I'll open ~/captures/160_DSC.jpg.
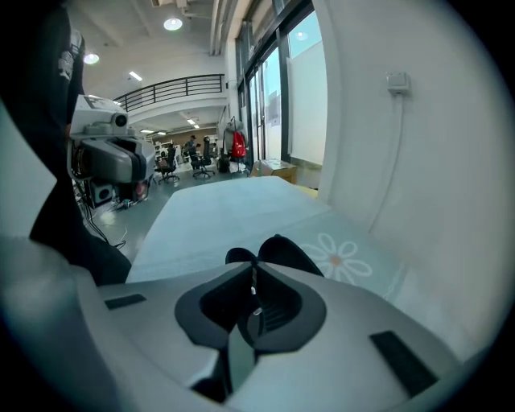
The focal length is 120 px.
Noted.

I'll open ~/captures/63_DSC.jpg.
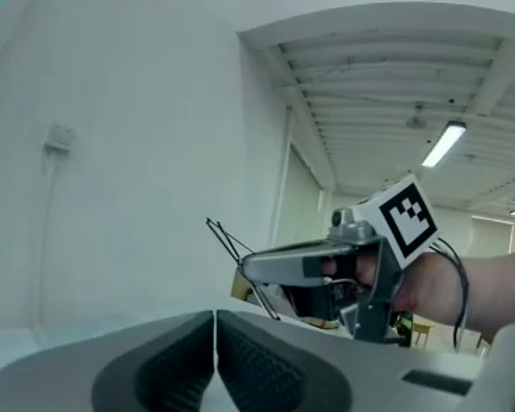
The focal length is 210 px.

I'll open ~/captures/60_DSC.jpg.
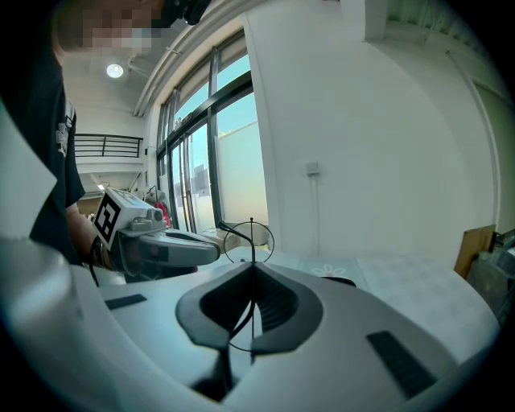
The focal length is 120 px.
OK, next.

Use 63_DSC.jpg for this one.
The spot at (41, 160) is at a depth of 16 in.
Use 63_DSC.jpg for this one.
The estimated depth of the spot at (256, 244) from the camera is 77 in.
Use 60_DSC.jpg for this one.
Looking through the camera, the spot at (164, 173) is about 105 in away.
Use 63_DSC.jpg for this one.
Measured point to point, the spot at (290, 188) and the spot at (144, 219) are 90 in apart.
